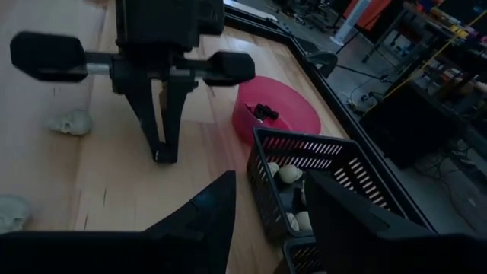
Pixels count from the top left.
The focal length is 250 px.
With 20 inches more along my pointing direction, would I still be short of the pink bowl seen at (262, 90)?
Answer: no
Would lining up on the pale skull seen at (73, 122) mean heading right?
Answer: no
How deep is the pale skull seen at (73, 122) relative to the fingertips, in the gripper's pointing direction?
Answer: 10.5 centimetres
